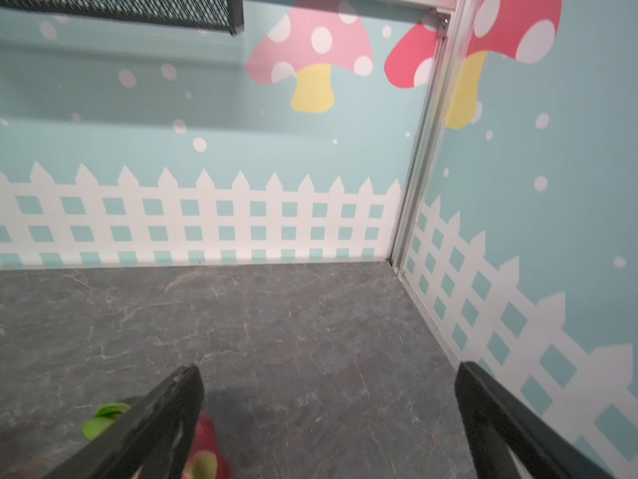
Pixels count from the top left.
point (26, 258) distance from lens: 0.493 m.
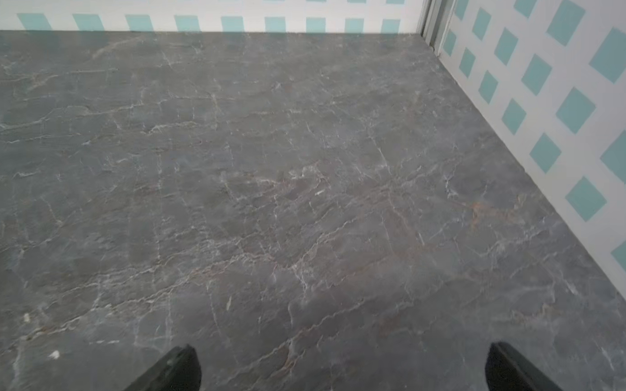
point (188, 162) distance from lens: 0.261 m.
